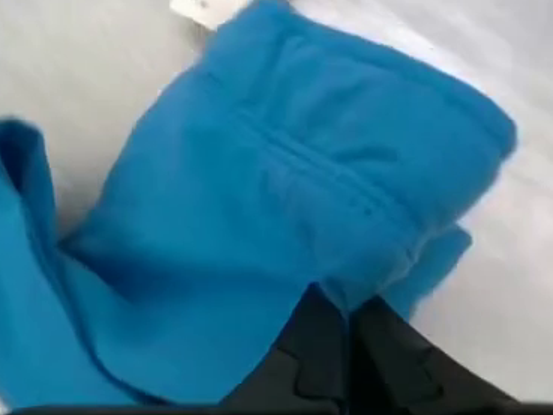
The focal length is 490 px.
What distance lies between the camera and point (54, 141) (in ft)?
0.79

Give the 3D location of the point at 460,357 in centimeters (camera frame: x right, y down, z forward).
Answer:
(6.9, 5.6, 17.8)

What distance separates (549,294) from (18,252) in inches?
7.06

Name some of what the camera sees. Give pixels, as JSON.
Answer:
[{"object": "teal cloth", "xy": [260, 207]}]

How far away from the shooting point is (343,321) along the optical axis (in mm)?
83

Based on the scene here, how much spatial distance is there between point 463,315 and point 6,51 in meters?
0.25

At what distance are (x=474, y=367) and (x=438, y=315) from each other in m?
0.02

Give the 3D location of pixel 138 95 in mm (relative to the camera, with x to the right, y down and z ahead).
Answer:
(-64, -52, 229)

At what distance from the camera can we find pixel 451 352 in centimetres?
18.0

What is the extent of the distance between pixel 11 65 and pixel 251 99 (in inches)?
6.98

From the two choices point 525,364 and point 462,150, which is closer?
point 462,150

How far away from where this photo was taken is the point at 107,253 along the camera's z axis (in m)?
0.16

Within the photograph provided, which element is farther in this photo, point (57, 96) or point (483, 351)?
point (57, 96)

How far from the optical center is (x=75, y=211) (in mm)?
234

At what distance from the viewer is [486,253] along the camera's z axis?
0.592 feet

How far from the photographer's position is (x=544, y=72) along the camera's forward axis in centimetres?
18.0

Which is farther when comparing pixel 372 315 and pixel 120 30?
pixel 120 30

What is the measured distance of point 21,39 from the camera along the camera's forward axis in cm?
25.2
